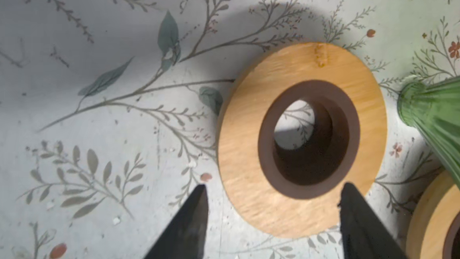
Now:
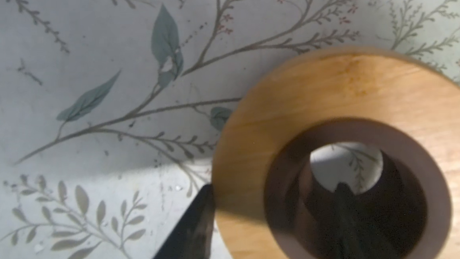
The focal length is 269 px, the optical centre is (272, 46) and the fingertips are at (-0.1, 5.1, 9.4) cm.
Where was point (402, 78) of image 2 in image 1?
[342, 57]
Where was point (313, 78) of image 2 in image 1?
[293, 56]
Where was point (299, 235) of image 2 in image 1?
[278, 167]
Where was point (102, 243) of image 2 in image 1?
[106, 199]
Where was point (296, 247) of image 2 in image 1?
[276, 175]
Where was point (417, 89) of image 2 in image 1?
[349, 63]
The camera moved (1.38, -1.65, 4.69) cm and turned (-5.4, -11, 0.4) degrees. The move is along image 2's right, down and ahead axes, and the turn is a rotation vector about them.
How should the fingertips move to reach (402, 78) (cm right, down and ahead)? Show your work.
Match in image 1: (342, 57)
Lens distortion: small
Corrected for the turn = (342, 57) rotated by (5.4, 11, -0.4) degrees = (401, 31)
Parallax in y = 31 − 78 = -47 px
Pixels from centre = 31 − 46 = -15 px
Depth = (focal length × move down − pixels from centre × move ahead) ÷ parallax = (269 × (-1.65) − (-15) × 4.69) ÷ (-47) = (-443.85 − (-70.35)) ÷ (-47) = -373.5 ÷ (-47) = 7.9 cm
Right of the camera = (x − centre x) × depth ÷ focal length = (402 − 272) × 7.9 ÷ 269 = 3.8 cm
Down from the camera = (y − centre y) × depth ÷ focal length = (78 − 46) × 7.9 ÷ 269 = 0.9 cm
From the fingertips = (right, down, depth) − fingertips = (3.8, 0.9, 7.9) − (-0.1, 5.1, 9.4) = (3.9, -4.2, -1.5) cm
Between the fingers? no
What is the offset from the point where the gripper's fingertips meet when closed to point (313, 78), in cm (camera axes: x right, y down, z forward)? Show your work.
Match in image 1: (293, 56)
Lens distortion: small
Corrected for the turn = (293, 56) rotated by (5.4, 11, -0.4) degrees = (346, 30)
Parallax in y = 30 − 78 = -48 px
Pixels from centre = 30 − 46 = -16 px
Depth = (focal length × move down − pixels from centre × move ahead) ÷ parallax = (269 × (-1.65) − (-16) × 4.69) ÷ (-48) = (-443.85 − (-75.04)) ÷ (-48) = -368.81 ÷ (-48) = 7.7 cm
Right of the camera = (x − centre x) × depth ÷ focal length = (313 − 272) × 7.7 ÷ 269 = 1.2 cm
Down from the camera = (y − centre y) × depth ÷ focal length = (78 − 46) × 7.7 ÷ 269 = 0.9 cm
From the fingertips = (right, down, depth) − fingertips = (1.2, 0.9, 7.7) − (-0.1, 5.1, 9.4) = (1.3, -4.2, -1.7) cm
Between the fingers? no
